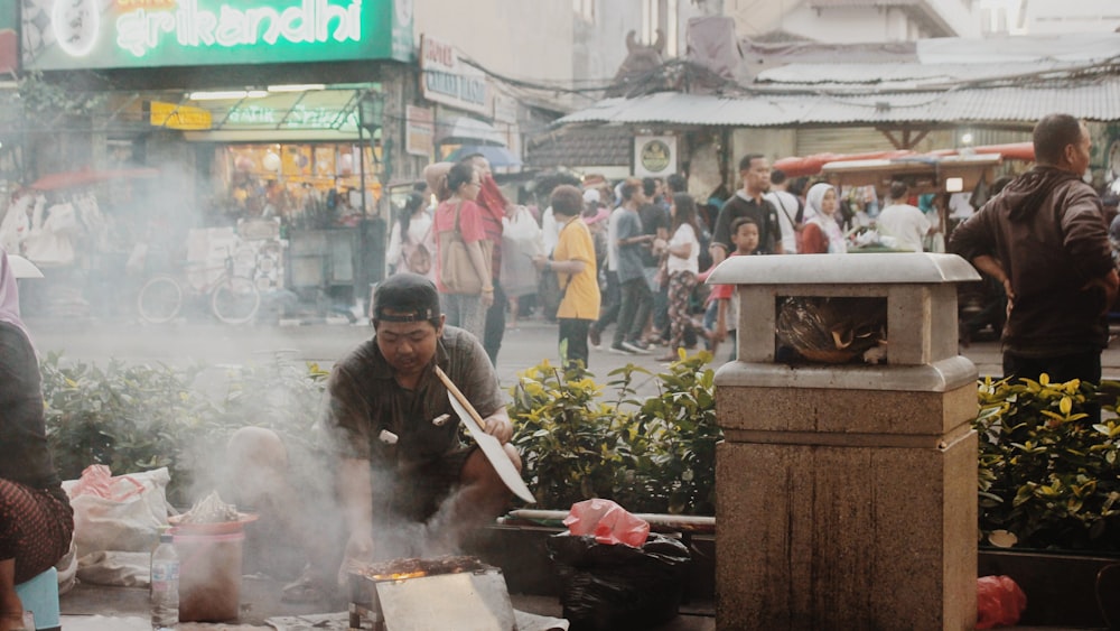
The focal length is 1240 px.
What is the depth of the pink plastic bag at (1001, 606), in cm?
430.9
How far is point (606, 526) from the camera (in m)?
4.477
